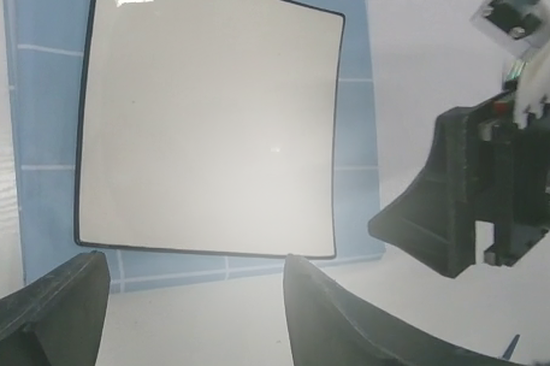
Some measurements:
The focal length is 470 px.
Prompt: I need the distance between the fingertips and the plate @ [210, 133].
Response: 0.225 m

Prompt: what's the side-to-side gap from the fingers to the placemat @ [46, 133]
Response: left: 0.109 m

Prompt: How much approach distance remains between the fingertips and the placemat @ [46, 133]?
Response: 0.161 m

